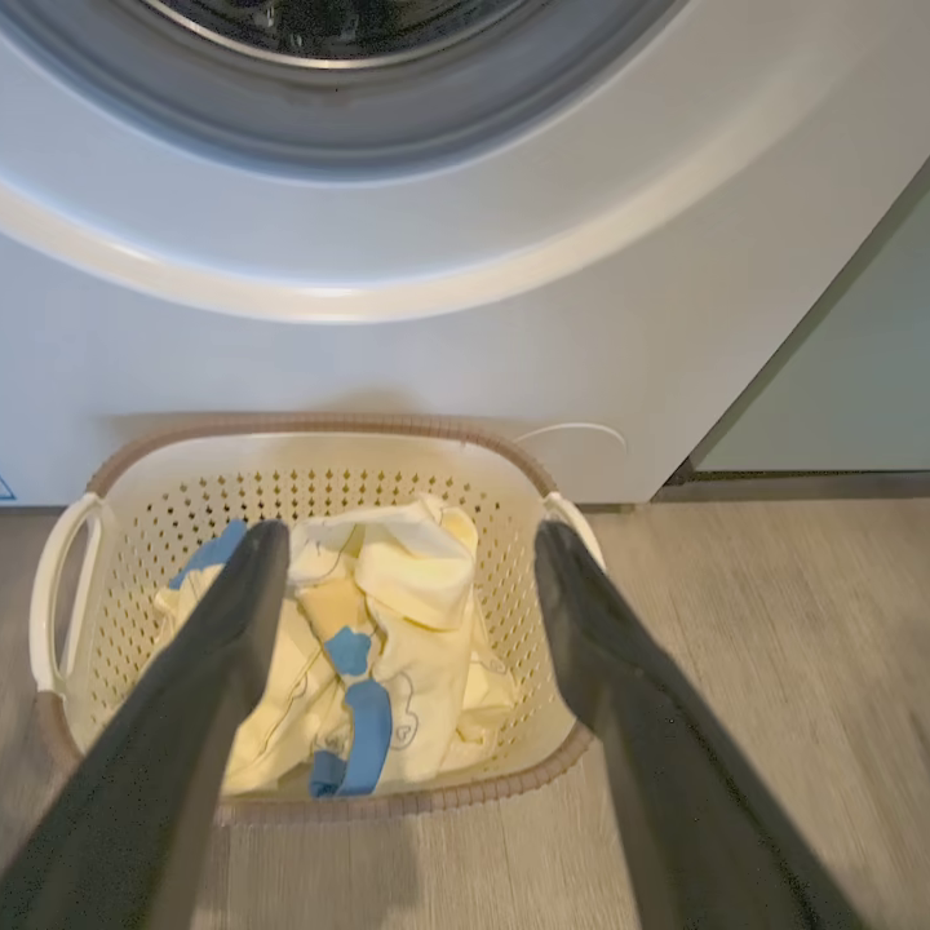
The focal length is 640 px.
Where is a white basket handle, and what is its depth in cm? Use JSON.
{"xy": [87, 514], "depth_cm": 36.3}
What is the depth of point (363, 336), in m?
0.369
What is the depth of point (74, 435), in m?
0.423
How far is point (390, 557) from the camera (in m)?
0.370
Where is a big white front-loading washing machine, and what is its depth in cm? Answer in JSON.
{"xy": [122, 215], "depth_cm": 30.8}
